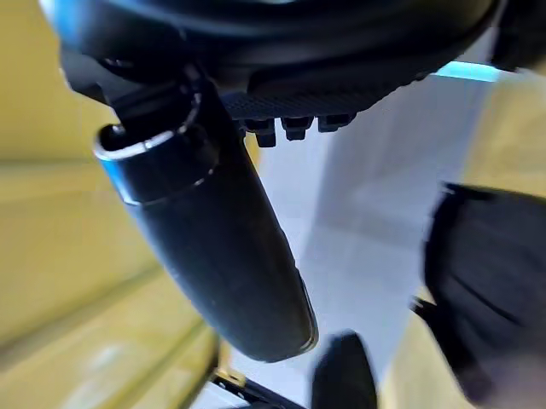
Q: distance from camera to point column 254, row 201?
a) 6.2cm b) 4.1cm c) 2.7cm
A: a
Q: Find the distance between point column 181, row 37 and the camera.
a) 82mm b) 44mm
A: b
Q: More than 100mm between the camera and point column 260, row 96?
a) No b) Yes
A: a
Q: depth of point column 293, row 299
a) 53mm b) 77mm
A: b
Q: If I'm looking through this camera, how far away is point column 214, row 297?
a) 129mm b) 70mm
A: b
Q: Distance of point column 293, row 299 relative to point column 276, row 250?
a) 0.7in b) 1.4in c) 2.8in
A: a
